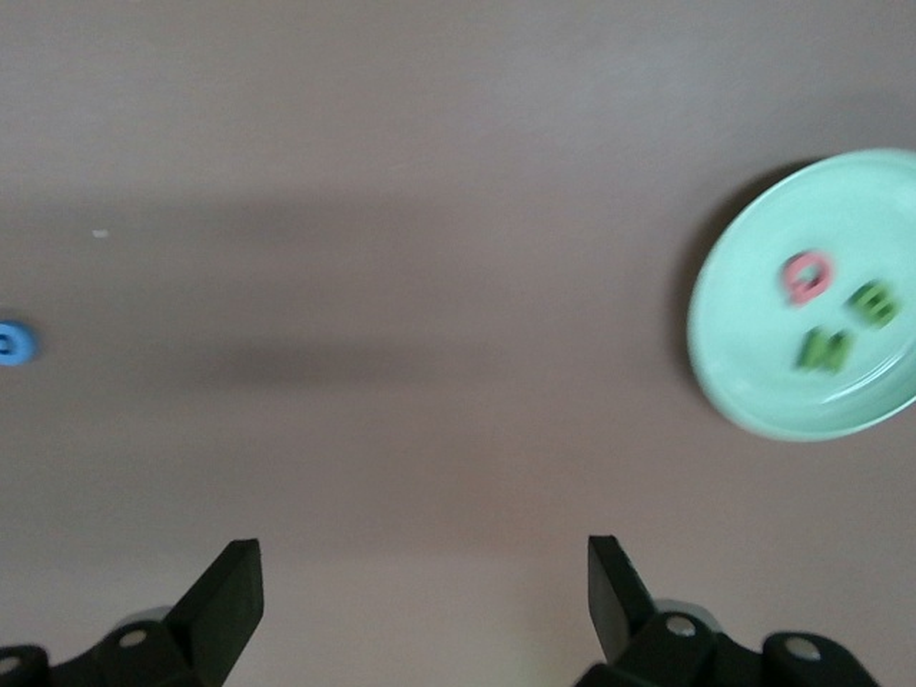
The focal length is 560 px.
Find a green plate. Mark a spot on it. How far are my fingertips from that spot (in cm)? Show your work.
Where the fingertips would meet: pixel (424, 547), depth ≈ 16.4 cm
Green plate: pixel (848, 208), depth ≈ 36.7 cm
Ahead = object depth - fingertip depth = 36.7 - 16.4 = 20.3 cm
Right of the fingertips ≈ 27.0 cm
Down from the fingertips ≈ -15.2 cm
Straight-line distance = sqrt(ahead^2 + right^2 + down^2) = sqrt(20.3^2 + 27.0^2 + (-15.2)^2) = 37.0 cm
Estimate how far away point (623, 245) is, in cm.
37.6
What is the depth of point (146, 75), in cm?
33.4
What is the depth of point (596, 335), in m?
0.40
